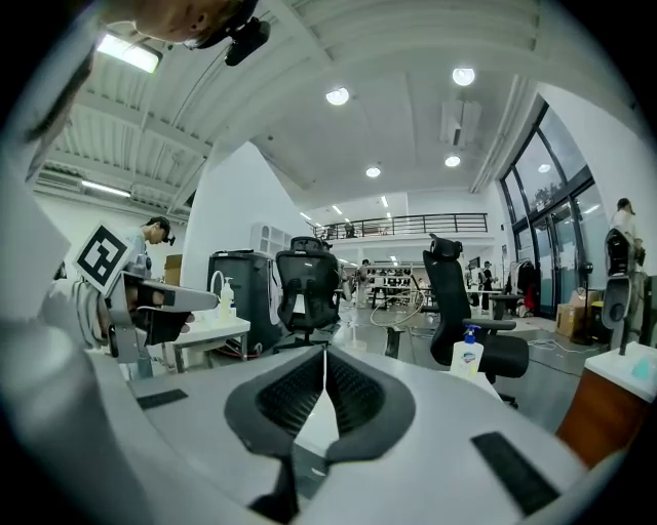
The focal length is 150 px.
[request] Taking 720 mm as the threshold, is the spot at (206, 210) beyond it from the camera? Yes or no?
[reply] Yes.
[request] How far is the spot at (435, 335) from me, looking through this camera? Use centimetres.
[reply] ~71.5 cm.
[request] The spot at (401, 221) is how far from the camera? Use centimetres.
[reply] ~553.7 cm.
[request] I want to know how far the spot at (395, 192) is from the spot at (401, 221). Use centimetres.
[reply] ~131.9 cm.
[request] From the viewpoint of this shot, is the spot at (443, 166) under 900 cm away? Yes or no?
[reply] Yes.
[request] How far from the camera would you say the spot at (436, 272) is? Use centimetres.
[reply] ~81.5 cm.
